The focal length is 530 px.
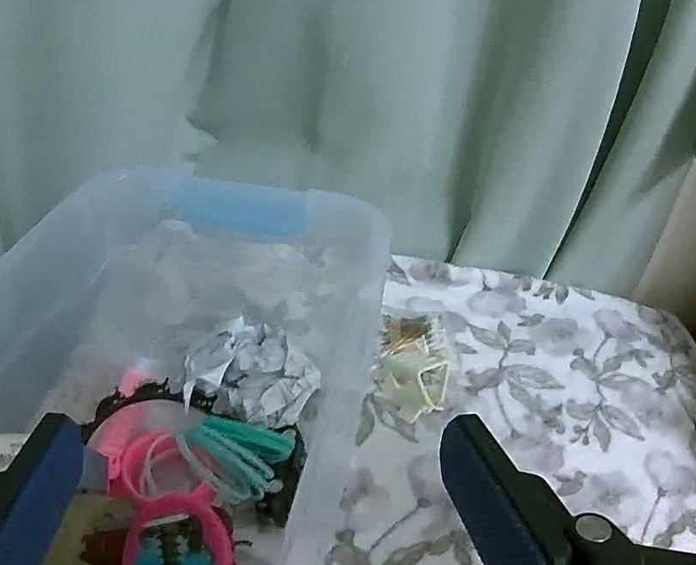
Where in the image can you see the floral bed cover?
[546, 367]

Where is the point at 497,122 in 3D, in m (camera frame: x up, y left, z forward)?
(0.144, -0.140, 0.455)

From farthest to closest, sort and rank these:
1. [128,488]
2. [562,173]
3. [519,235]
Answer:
1. [519,235]
2. [562,173]
3. [128,488]

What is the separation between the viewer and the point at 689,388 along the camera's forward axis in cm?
46.3

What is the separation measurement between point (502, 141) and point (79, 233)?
0.36 m

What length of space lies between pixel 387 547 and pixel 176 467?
0.483 feet

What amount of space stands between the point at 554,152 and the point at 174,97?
35.9 cm

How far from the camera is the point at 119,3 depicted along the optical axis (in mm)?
356

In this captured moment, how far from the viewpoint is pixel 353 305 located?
0.846 feet

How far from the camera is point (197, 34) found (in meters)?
0.43

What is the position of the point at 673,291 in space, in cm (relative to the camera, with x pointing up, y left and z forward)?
(-1.2, -39.5, 54.9)

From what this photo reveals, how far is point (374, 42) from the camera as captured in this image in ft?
1.34

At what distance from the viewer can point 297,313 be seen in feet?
1.29

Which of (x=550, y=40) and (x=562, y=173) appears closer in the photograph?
(x=550, y=40)

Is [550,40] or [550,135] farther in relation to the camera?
[550,135]

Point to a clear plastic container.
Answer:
(351,376)

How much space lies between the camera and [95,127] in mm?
417

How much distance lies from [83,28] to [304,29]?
185mm

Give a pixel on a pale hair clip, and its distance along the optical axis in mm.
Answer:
[411, 372], 401 mm

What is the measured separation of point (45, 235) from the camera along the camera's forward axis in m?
0.28
